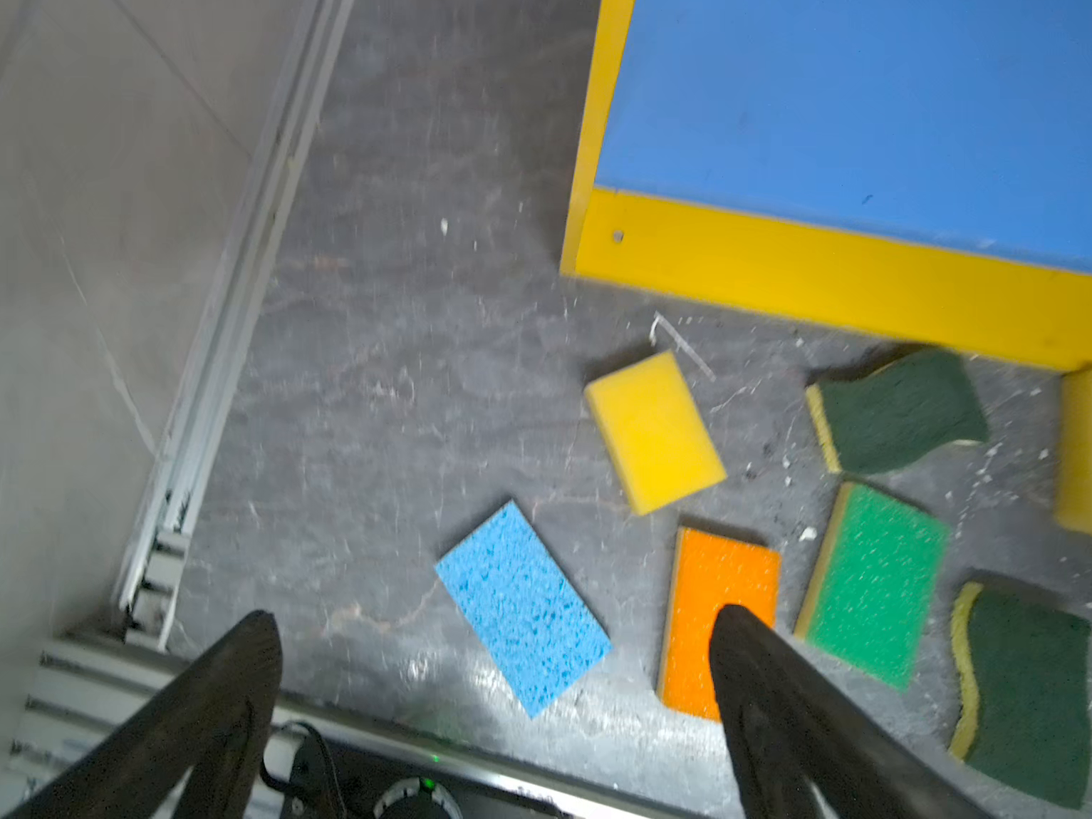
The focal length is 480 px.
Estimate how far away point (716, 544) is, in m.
0.348
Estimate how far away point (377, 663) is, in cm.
36.5
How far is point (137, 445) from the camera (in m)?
0.440
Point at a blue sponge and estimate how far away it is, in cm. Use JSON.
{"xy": [542, 636], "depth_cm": 34.7}
